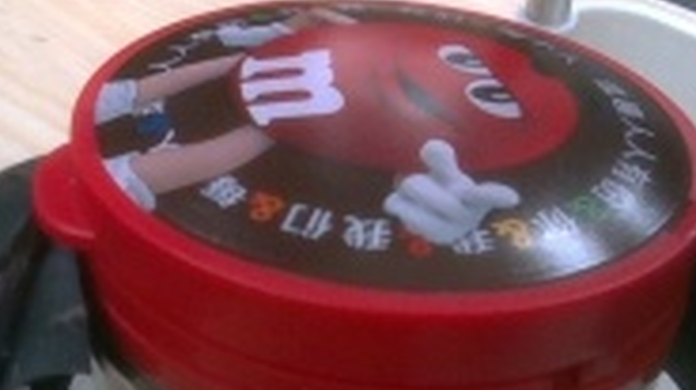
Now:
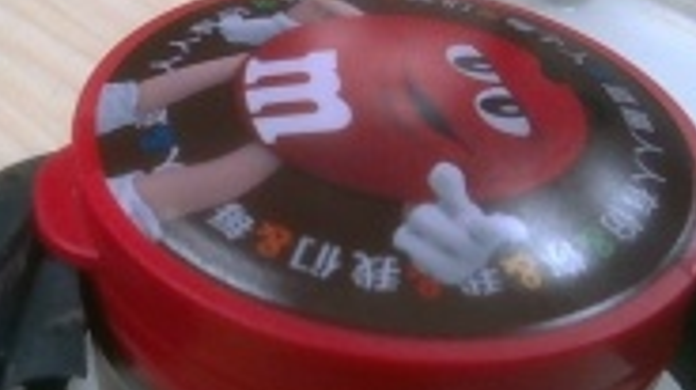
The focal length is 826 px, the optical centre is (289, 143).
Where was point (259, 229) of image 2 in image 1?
moved
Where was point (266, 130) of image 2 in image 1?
moved
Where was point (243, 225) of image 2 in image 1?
moved
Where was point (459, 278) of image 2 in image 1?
moved
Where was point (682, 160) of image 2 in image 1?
on the gripper
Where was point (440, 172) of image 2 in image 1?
moved
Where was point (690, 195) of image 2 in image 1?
on the gripper
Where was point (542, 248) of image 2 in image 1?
moved
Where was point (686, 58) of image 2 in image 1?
hidden
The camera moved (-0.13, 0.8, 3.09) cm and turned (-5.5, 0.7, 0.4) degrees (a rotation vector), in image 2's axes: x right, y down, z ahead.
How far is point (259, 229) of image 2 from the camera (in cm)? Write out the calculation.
In image 1: it moved, so can't triangulate
Depth by eye ≈ 6.7 cm
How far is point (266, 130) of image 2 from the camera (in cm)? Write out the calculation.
In image 1: it moved, so can't triangulate
Depth by eye ≈ 7.6 cm
